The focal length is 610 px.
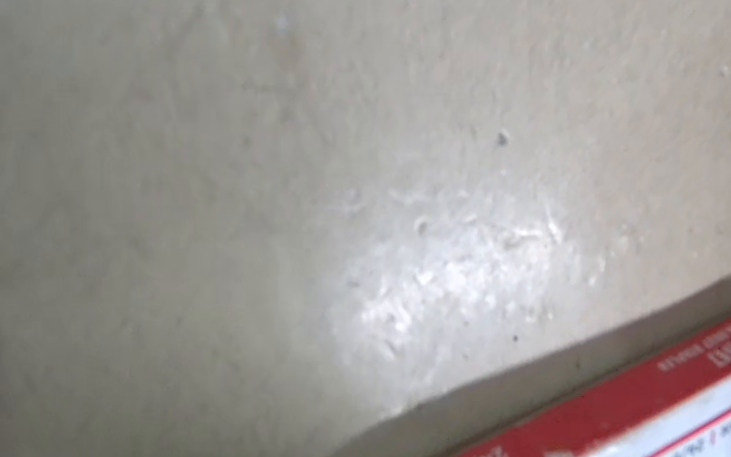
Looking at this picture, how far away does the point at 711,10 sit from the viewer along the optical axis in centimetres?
8.6

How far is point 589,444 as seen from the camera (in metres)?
0.086

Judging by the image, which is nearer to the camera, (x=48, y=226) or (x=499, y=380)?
(x=48, y=226)

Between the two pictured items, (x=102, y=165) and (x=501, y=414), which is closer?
(x=102, y=165)

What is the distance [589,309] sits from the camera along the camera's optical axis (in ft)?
0.308

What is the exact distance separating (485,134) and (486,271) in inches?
0.72

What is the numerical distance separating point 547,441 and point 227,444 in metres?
0.045

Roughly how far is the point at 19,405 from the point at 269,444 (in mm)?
28

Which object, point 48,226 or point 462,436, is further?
point 462,436

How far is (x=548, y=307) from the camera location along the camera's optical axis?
0.299 feet

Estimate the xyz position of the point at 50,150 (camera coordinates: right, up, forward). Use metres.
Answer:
(-0.031, 0.007, 0.068)

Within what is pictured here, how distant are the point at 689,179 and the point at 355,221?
2.23 inches

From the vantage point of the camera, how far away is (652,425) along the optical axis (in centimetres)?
8.8

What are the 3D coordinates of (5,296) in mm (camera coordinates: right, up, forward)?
(-36, -7, 70)

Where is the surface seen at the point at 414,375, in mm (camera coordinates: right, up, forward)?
(8, -20, 87)

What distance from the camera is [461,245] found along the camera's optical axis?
0.275 feet

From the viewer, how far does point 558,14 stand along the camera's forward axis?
79 mm

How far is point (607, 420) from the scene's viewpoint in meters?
0.089

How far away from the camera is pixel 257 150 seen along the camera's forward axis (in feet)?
0.240

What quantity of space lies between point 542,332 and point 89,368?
61 mm

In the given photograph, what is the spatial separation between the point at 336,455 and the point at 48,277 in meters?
0.041
